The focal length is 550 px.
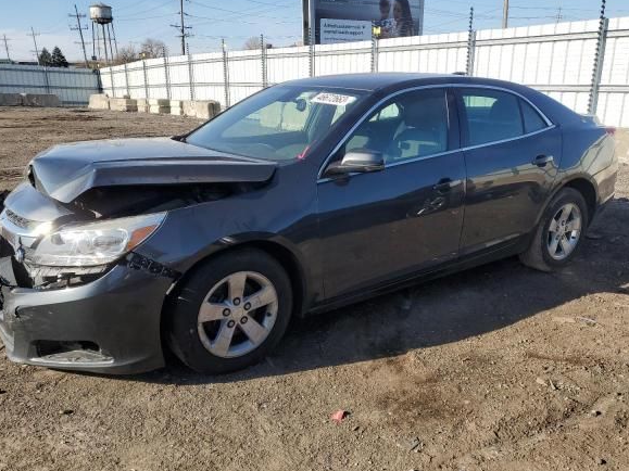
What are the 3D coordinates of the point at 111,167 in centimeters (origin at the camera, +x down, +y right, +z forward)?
(-35, -105, 280)

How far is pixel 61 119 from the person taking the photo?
2317 centimetres

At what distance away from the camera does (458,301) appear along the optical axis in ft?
14.1

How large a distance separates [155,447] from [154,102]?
90.7 feet

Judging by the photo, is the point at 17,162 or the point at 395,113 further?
the point at 17,162

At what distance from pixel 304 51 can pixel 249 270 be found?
1734 centimetres

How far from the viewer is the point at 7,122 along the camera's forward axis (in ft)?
71.4

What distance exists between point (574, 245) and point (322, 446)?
3496mm

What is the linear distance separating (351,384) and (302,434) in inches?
20.4

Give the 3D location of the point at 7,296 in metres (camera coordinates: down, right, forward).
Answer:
(0.32, -1.61, 2.83)

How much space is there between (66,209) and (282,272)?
1.23m

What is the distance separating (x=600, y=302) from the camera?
14.3 feet

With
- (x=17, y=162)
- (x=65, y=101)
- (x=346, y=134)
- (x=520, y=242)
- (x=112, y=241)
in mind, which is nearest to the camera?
(x=112, y=241)

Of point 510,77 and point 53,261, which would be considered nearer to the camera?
point 53,261

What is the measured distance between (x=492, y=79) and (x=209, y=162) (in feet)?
8.72

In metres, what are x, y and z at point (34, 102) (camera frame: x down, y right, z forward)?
(-8.78, -18.49, 35.54)

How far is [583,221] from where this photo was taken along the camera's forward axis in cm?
505

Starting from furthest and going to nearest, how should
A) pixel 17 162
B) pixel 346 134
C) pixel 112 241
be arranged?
pixel 17 162, pixel 346 134, pixel 112 241

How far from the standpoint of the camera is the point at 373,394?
3050 millimetres

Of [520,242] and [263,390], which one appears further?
[520,242]

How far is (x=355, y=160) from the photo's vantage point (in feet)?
10.6

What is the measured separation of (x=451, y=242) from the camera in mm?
3982

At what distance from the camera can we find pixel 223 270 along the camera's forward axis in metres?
2.94
